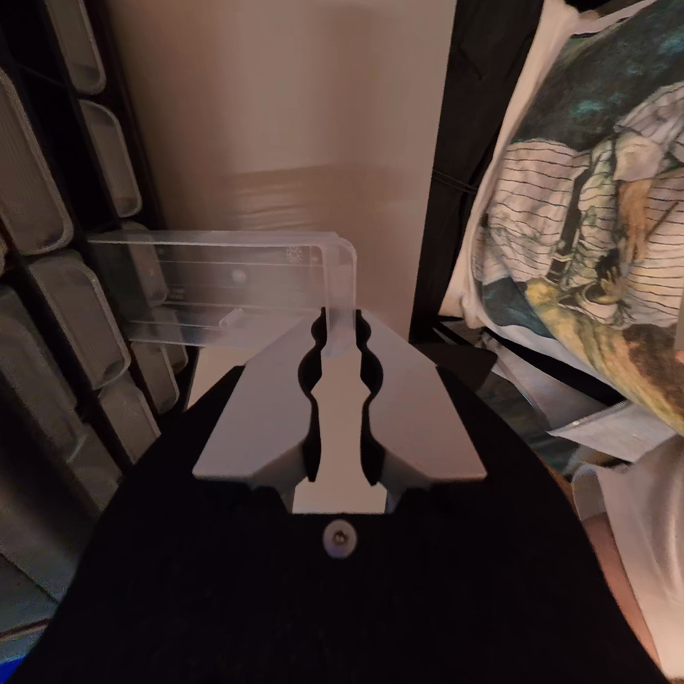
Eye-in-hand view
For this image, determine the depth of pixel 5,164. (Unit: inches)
3.5 inches

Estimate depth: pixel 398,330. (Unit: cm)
35.3 centimeters

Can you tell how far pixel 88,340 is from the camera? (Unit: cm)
12.1 centimeters

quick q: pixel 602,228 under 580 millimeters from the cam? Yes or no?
yes

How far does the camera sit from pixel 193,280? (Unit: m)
0.166 meters

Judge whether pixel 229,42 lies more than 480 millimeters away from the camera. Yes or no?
no

